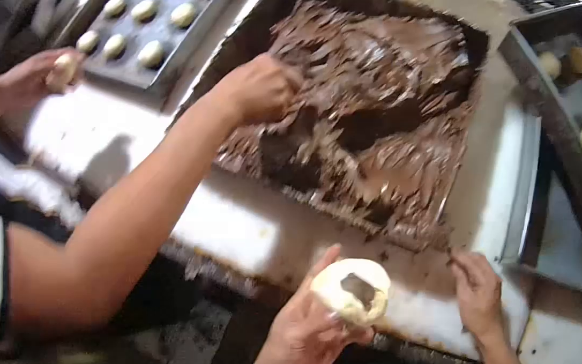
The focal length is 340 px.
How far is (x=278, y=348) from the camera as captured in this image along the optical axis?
11.30 inches

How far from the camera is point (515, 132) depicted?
0.474m

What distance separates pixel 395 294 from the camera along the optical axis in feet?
1.474

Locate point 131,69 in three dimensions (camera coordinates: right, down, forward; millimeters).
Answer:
(-343, -239, 625)

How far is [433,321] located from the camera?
1.392 ft

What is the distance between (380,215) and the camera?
0.428 meters

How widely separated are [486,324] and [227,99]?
1.360ft

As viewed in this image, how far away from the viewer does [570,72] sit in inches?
15.41

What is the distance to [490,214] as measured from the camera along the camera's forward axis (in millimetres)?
455

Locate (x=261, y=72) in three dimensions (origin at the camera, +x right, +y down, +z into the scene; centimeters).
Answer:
(-3.7, -13.5, 39.5)

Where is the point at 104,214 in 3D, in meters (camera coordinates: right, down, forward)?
(-0.169, 0.028, 0.268)

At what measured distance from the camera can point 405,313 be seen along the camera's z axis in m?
0.436

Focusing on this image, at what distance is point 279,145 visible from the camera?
471 mm
